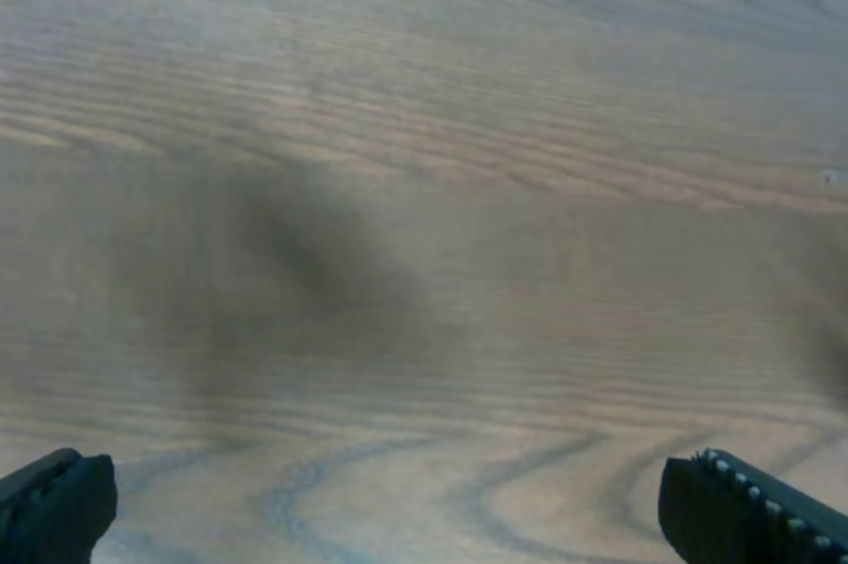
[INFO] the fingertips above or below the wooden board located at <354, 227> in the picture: below
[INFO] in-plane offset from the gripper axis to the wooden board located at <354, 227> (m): left by 0.025 and down by 0.076
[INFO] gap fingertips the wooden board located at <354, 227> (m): 0.312
